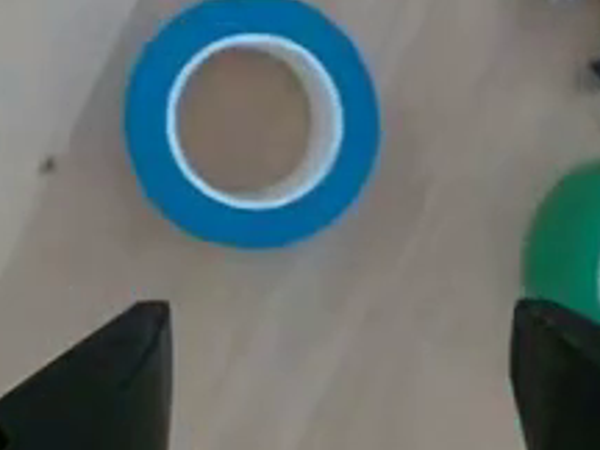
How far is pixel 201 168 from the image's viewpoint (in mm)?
237

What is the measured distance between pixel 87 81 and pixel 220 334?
0.249 feet

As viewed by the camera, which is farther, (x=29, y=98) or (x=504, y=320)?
(x=504, y=320)

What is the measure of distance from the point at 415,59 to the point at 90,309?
0.110 metres

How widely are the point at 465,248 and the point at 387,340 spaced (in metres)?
0.034

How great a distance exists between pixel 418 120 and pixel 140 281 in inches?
3.44

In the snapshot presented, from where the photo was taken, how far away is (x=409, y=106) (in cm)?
24.8

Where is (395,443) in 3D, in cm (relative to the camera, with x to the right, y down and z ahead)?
(2.7, 6.1, 25.9)

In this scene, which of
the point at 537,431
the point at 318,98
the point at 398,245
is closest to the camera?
the point at 537,431

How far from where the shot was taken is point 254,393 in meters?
0.248

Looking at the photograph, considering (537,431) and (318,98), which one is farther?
(318,98)

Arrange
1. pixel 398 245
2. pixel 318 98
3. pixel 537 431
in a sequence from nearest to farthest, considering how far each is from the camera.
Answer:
pixel 537 431 < pixel 318 98 < pixel 398 245

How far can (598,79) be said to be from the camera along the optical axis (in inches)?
10.20

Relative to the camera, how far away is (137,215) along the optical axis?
0.235m

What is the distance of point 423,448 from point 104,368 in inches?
7.48

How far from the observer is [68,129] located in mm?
228

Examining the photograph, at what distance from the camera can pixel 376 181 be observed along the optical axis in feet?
0.815

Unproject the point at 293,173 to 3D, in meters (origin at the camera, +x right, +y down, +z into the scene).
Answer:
(-0.002, -0.014, 0.243)

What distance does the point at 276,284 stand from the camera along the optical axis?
245 mm

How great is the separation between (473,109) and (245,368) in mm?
95

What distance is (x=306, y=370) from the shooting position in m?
0.250

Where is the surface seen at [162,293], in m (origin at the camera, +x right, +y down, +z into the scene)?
(-0.037, 0.018, 0.239)

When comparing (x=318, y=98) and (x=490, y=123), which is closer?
(x=318, y=98)
